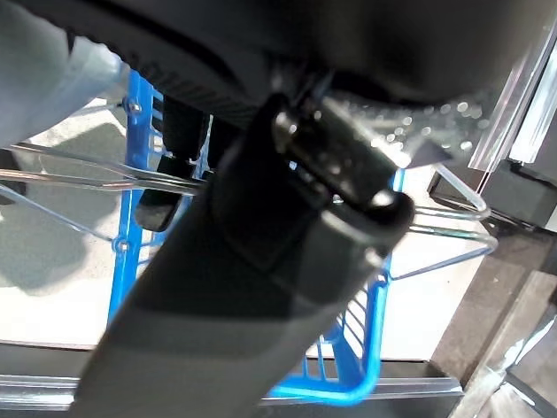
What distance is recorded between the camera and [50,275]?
53.3 centimetres

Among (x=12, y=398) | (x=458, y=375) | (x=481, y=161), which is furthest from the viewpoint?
(x=458, y=375)

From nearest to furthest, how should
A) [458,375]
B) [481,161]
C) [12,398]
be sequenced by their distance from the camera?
[12,398] → [481,161] → [458,375]

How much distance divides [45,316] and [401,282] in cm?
93.6

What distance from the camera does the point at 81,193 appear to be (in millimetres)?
521

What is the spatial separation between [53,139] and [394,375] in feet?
3.707

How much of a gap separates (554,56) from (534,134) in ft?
0.557

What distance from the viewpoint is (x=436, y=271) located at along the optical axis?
892mm

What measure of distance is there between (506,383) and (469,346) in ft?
0.712

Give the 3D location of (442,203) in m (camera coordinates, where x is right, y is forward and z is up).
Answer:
(0.460, 0.747, 0.014)

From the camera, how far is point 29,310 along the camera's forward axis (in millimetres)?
534

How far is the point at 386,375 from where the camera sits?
0.870 meters

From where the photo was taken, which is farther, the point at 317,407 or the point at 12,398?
the point at 317,407

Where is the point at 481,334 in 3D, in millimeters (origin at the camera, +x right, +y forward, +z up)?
(699, 884, -433)

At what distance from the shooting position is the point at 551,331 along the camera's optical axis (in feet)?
2.855

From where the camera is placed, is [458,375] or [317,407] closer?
[317,407]

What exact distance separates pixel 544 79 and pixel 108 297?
3.494 ft

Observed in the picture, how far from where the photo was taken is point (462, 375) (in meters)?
0.900

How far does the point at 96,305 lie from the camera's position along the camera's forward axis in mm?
573

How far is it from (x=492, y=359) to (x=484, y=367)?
0.037 m

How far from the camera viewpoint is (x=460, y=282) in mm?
946

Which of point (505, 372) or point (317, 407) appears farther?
point (505, 372)

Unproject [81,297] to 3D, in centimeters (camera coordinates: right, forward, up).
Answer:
(-41.4, 56.1, -18.7)
